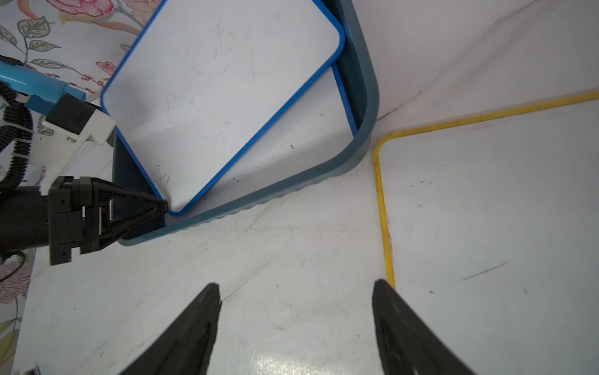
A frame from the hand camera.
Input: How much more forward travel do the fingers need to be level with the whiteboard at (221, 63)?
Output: 8.2in from the fingertips.
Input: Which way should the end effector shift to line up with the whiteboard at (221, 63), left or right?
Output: For the whiteboard at (221, 63), it's left.
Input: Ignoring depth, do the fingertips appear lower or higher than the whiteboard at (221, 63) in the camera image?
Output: The fingertips are lower in the camera image.
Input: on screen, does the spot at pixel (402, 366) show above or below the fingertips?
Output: The spot at pixel (402, 366) appears below the fingertips in the image.
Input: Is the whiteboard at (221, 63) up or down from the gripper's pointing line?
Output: Go up.
